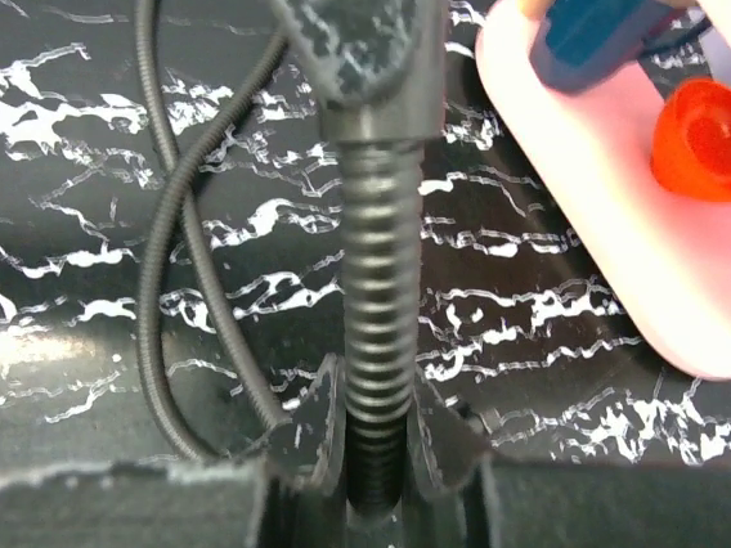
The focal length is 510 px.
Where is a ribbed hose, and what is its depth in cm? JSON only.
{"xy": [379, 173], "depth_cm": 7.8}
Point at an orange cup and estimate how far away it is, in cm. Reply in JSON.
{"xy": [713, 149], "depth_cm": 42.8}
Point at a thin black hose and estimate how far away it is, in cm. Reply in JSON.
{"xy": [176, 201], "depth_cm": 31.2}
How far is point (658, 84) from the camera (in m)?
0.53
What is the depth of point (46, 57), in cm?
33.2
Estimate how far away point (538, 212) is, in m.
0.43
